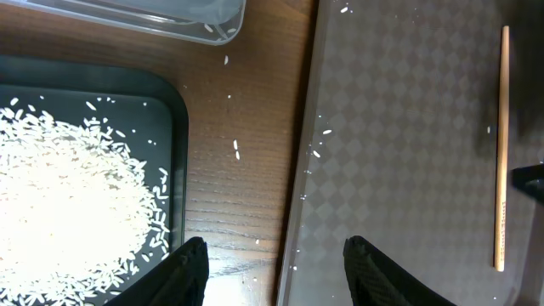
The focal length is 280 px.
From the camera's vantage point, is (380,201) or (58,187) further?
(380,201)

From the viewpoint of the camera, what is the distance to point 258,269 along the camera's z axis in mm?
212

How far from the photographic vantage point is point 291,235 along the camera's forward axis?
8.43 inches

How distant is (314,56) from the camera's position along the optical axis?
0.207 meters

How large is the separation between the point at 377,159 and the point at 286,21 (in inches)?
5.15

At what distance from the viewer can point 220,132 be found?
195mm

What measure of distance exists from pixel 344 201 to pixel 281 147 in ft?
0.228

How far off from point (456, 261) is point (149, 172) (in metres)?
0.290

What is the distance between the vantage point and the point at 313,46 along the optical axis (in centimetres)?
20.7

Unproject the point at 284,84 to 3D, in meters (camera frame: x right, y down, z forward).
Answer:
(0.008, -0.051, 0.205)

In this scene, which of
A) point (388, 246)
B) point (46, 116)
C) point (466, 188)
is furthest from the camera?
point (466, 188)

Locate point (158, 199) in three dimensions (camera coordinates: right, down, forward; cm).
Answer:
(-7.6, 3.0, 18.2)

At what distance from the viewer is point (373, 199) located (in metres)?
0.233

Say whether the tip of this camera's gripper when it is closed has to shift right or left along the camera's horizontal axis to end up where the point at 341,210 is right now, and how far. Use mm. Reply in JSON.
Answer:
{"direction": "right", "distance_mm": 56}

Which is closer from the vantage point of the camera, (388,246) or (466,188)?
(388,246)

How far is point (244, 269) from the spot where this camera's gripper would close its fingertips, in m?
0.127

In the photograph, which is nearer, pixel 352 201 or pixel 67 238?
pixel 67 238

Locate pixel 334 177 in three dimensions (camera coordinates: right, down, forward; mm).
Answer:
(48, 19, 220)

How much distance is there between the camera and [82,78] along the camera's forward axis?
163 millimetres

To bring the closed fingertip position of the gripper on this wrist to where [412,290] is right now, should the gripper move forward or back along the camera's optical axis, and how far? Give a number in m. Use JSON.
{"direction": "back", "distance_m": 0.037}

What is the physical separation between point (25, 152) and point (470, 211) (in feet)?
1.173

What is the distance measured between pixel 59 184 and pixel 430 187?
0.937 ft

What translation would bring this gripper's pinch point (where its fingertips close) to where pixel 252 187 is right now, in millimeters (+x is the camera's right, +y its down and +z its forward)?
(-14, -9, 109)

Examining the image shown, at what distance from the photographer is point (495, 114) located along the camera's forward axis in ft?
0.870

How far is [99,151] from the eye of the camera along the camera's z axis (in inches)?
6.67

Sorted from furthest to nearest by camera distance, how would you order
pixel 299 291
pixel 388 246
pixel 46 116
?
pixel 388 246 → pixel 299 291 → pixel 46 116

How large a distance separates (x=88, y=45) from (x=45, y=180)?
0.085 meters
